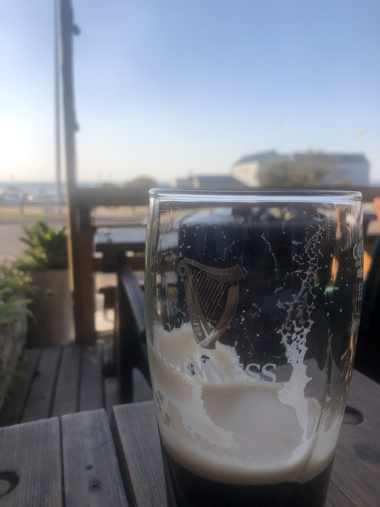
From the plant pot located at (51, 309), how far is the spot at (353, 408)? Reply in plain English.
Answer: I get 2.37 meters.
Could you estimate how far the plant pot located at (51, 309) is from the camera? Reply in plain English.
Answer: 3.45 meters, roughly.
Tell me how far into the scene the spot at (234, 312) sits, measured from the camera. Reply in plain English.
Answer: It's about 1.08 meters away.
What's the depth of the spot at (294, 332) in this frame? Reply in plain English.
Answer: Close to 1.08 meters.
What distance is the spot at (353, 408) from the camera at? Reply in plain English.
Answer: The spot at (353, 408) sits about 1.41 meters away.
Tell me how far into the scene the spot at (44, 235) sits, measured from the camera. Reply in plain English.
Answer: Close to 3.51 meters.
